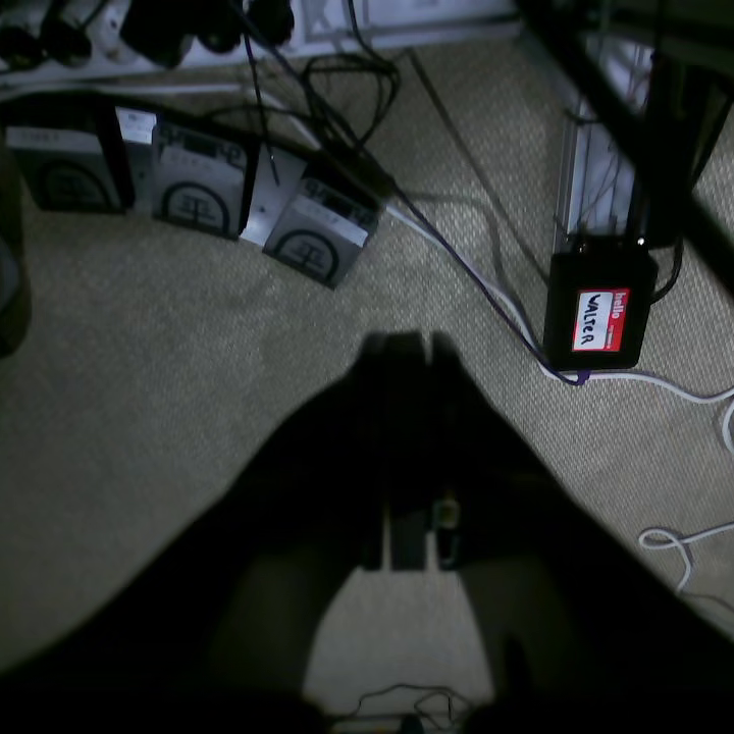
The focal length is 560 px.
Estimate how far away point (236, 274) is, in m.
0.647
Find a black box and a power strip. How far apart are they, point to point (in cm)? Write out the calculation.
Black box: pixel (598, 311), depth ≈ 59.1 cm
Power strip: pixel (114, 41), depth ≈ 43.6 cm
Gap across the image ≈ 48.1 cm
Depth gap = 59.1 − 43.6 = 15.5 cm
Straight-line distance = √(gap across the image² + depth gap²) = √(48.1² + 15.5²) = 50.5 cm
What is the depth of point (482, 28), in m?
0.456
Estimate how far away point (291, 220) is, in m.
0.589
